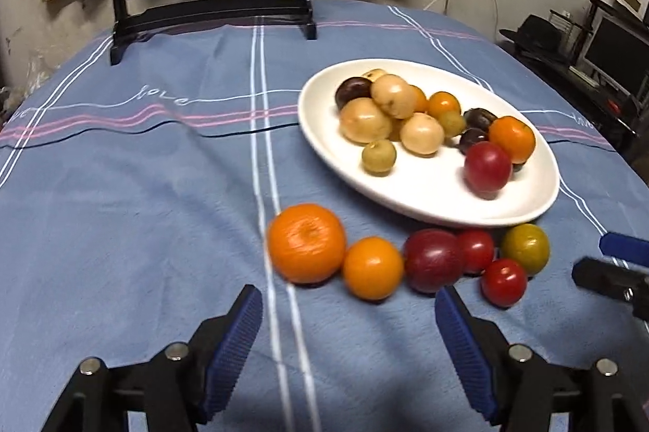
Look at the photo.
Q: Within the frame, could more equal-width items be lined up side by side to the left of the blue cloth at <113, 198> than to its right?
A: No
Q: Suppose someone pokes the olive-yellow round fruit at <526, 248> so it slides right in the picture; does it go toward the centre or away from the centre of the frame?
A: Away from the centre
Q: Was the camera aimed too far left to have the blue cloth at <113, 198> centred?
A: No
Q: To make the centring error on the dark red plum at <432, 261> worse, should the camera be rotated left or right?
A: Left
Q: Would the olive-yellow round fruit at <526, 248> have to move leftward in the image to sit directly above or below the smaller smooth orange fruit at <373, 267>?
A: Yes
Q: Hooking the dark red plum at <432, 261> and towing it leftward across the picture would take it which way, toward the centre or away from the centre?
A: Toward the centre
